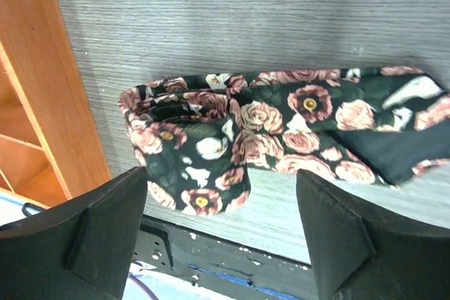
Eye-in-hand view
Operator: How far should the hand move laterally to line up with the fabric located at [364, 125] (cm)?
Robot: 7.6 cm right
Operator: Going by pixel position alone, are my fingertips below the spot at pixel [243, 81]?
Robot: yes
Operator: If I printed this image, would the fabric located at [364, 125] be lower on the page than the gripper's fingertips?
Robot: no
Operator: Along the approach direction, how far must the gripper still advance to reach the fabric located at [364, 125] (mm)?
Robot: 21 mm
